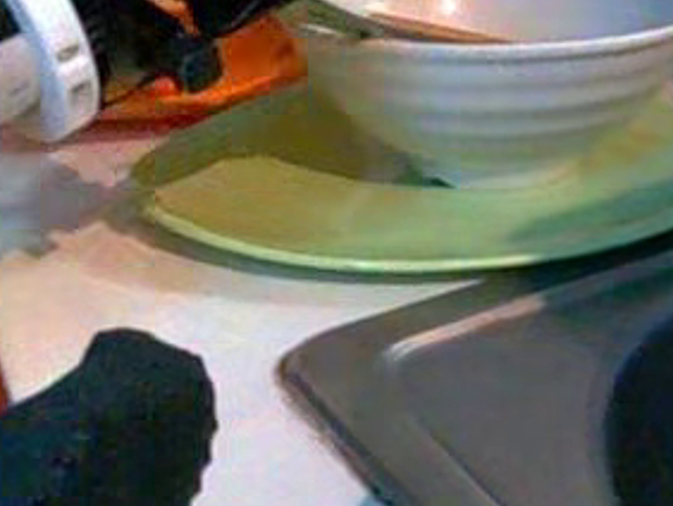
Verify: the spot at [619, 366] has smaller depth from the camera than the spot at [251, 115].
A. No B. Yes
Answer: B. Yes
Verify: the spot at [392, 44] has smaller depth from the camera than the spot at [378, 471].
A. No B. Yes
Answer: A. No
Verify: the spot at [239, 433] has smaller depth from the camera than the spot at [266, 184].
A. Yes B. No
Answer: A. Yes
